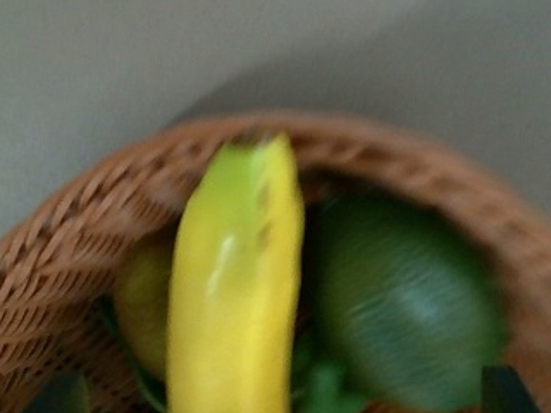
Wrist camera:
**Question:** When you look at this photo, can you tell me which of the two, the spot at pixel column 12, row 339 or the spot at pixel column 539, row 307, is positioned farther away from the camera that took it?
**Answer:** spot at pixel column 12, row 339

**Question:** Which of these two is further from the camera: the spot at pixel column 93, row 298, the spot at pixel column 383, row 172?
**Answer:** spot at pixel column 93, row 298

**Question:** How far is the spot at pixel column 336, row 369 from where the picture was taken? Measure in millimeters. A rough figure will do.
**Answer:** 249

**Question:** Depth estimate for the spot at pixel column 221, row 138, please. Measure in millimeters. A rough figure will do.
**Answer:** 222

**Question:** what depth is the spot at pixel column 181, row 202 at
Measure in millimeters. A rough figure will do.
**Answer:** 246

